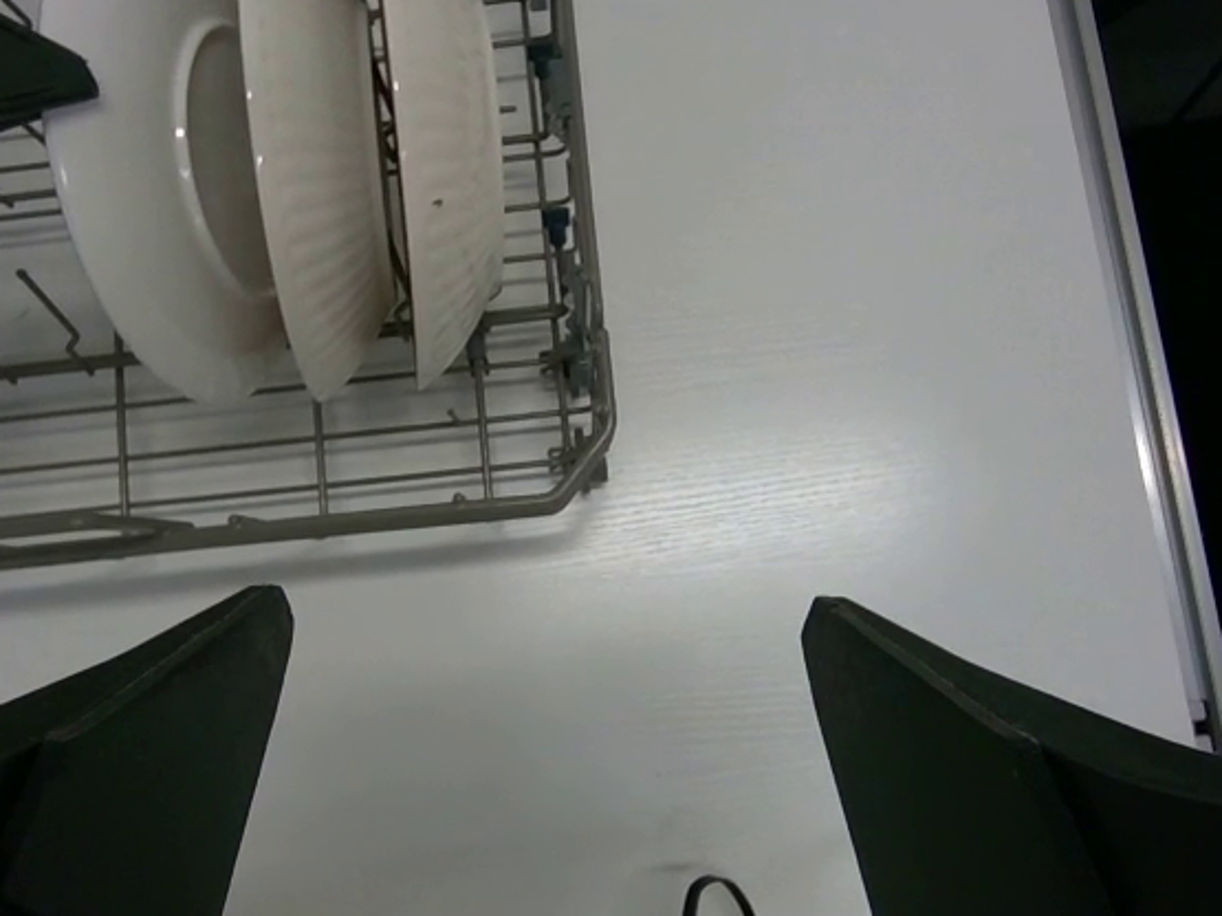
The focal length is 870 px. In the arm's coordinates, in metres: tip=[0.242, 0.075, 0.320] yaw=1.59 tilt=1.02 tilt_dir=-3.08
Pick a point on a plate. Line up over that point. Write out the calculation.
Plate: pixel (307, 49)
Spot straight below the gripper: (590, 625)
Gap right in the picture ~ -0.088 m
Gap up in the picture ~ 0.193 m
Picture right, in the arm's axes = (cos(yaw), sin(yaw)) = (cos(1.59), sin(1.59)) = (-0.019, 1.000)
Picture up, in the arm's axes = (-sin(yaw), cos(yaw)) = (-1.000, -0.019)
Move = gap right * picture right + gap up * picture up = -0.088 * (-0.019, 1.000) + 0.193 * (-1.000, -0.019) = (-0.191, -0.092) m
Goal = tip + move = (0.242, 0.075) + (-0.191, -0.092) = (0.051, -0.017) m
Length of the move = sqrt((-0.191)**2 + (-0.092)**2) = 0.212 m
Lined up before moving (within 0.02 m)? 0.212 >= 0.02, so no
